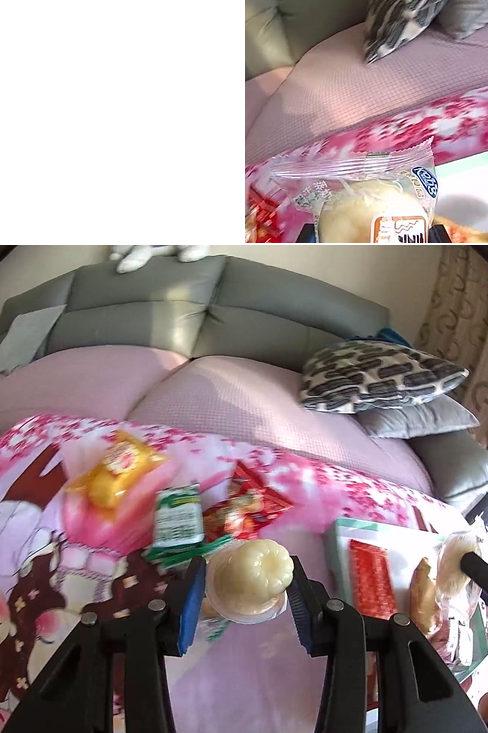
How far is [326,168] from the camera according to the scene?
0.139 metres

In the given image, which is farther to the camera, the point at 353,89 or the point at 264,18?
the point at 264,18

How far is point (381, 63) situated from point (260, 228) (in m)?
0.338

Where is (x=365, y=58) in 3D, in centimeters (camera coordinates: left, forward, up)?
(0.2, 51.6, 12.0)

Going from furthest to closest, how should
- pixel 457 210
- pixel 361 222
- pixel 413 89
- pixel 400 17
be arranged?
pixel 400 17, pixel 413 89, pixel 457 210, pixel 361 222

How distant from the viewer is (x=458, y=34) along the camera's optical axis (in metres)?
0.437

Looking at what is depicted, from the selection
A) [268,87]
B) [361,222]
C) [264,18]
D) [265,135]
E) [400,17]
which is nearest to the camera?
[361,222]

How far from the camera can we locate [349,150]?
13.76 inches

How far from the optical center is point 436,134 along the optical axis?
302mm

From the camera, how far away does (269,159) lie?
1.439 feet

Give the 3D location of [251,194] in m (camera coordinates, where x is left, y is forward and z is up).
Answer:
(0.137, 0.302, -0.084)

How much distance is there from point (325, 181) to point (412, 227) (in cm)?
4.7

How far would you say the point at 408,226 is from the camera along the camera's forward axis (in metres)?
0.105

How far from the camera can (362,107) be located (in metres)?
0.440

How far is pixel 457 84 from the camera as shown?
374mm

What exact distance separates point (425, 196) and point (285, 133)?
401 millimetres

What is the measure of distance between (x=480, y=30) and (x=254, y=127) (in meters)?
0.499

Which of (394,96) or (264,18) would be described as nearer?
(394,96)

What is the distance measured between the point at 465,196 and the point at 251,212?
0.728 ft

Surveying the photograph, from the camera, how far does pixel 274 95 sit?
66.4 centimetres

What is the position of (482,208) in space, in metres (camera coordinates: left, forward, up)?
(-0.097, 0.208, -0.070)

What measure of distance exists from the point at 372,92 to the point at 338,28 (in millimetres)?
526

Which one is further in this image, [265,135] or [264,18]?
[264,18]
